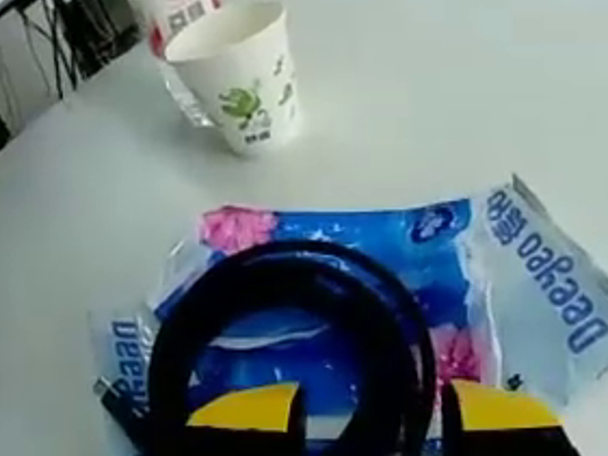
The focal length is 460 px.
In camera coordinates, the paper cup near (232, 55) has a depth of 22 cm.
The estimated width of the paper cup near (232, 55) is 6 cm.
